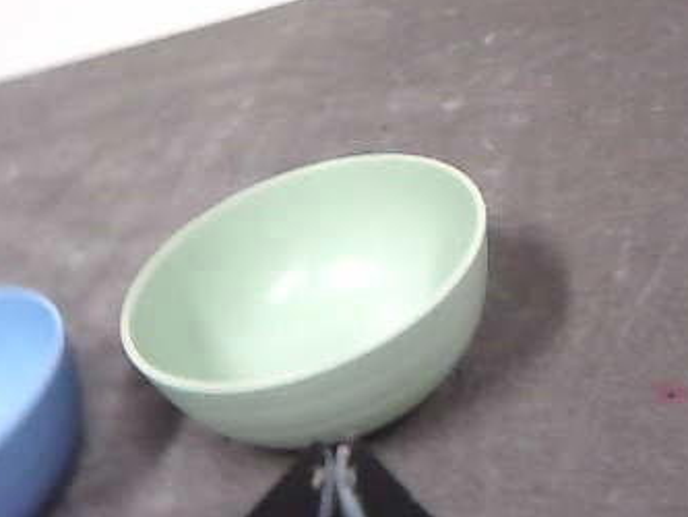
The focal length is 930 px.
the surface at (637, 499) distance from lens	26.8cm
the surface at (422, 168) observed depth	35.4cm
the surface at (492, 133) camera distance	48.0cm
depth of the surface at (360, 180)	37.7cm
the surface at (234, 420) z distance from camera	29.6cm
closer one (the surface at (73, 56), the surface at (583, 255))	the surface at (583, 255)
